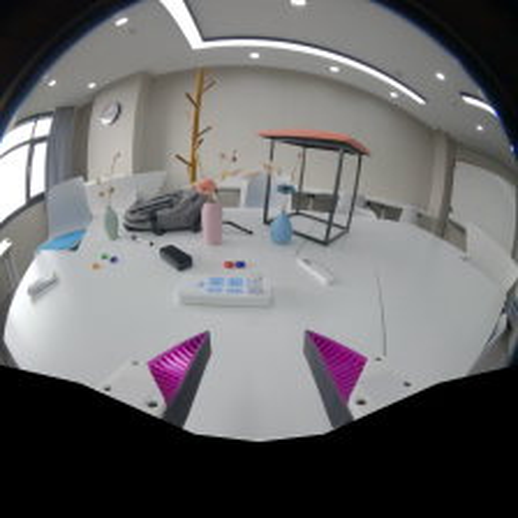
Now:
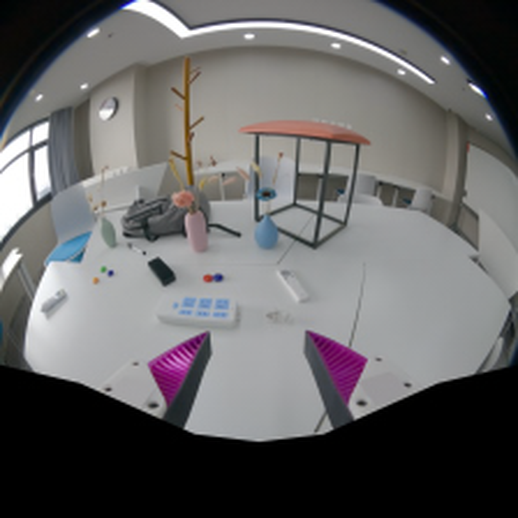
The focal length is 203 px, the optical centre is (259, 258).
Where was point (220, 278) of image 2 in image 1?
[242, 265]
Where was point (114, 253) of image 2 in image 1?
[116, 243]
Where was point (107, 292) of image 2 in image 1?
[110, 277]
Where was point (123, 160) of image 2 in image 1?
[119, 168]
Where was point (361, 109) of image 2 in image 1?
[352, 132]
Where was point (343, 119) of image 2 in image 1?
hidden
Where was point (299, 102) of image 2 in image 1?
[294, 124]
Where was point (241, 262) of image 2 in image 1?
[259, 254]
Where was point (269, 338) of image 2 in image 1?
[307, 315]
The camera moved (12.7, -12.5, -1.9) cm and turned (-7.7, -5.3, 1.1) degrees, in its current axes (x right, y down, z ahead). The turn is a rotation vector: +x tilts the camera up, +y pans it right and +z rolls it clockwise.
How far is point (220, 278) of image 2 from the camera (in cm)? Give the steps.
Match in image 1: (242, 265)
Lens distortion: small
Corrected for the turn = (242, 265) rotated by (7.7, 5.3, -1.1) degrees = (261, 238)
Shift in x = 261 − 220 = 41 px
Pixels from centre = 261 − 259 = 2 px
Depth = (focal length × move right − pixels from centre × move ahead) / shift = (203 × 12.7 − 2 × (-1.9)) / 41 = (2578.1 − (-3.8)) / 41 = 2581.9 / 41 = 63.0 cm
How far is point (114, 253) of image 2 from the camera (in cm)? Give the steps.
Match in image 1: (116, 243)
Lens distortion: too large to triangulate
Estimated depth ≈ 76.0 cm
